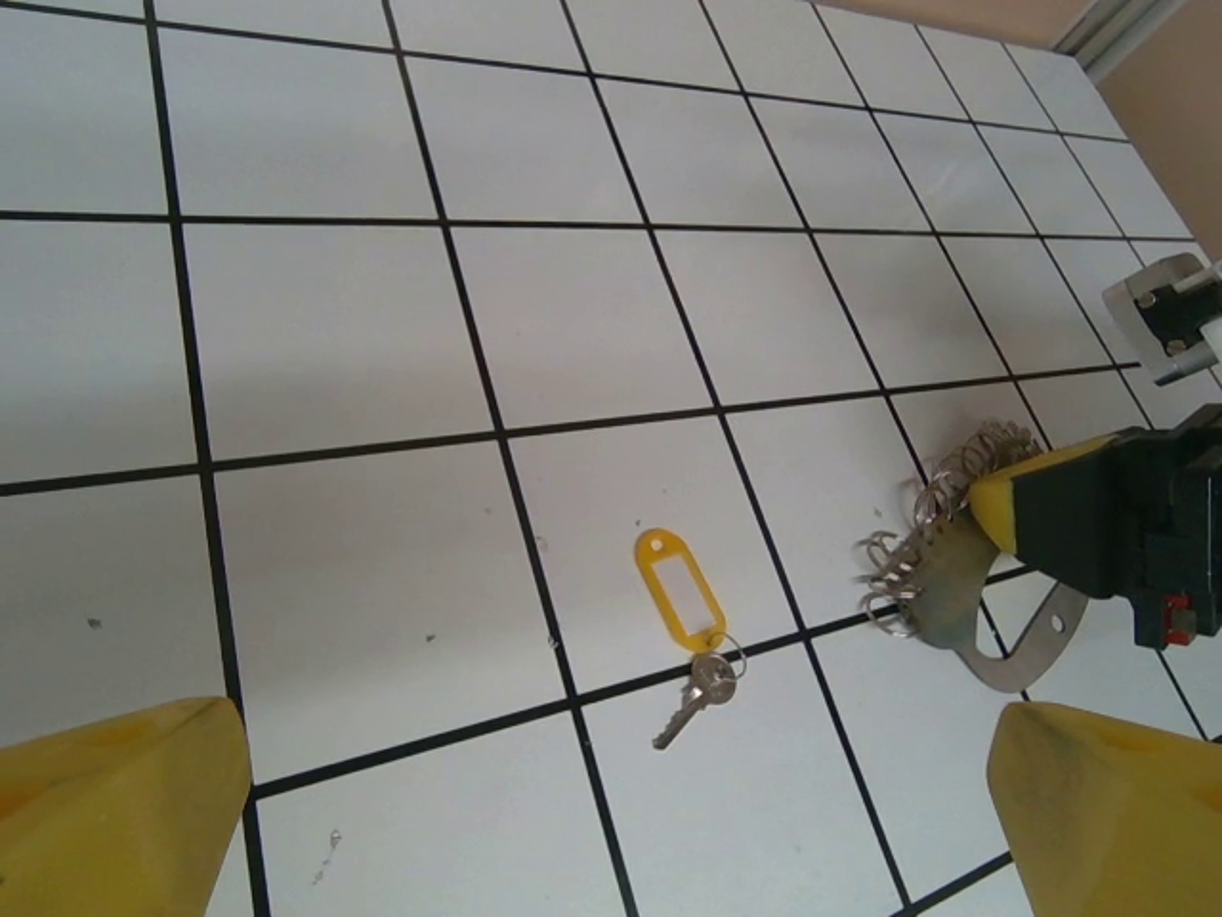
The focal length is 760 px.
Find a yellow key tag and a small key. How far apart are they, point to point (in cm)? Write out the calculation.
Yellow key tag: at (684, 600), depth ≈ 28.2 cm
Small key: at (715, 682), depth ≈ 27.2 cm
Difference across the image ≈ 3.0 cm
Depth difference = 28.2 − 27.2 = 1.0 cm
Total distance = √(difference across the image² + depth difference²) = √(3.0² + 1.0²) = 3.2 cm
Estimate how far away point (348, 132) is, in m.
0.32
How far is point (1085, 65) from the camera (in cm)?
68.2
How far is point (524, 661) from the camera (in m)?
0.25
